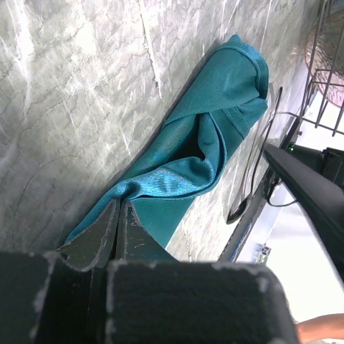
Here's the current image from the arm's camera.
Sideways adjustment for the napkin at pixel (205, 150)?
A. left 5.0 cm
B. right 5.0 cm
B.
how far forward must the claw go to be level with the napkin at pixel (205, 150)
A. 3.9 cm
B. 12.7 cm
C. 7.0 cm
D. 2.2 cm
A.
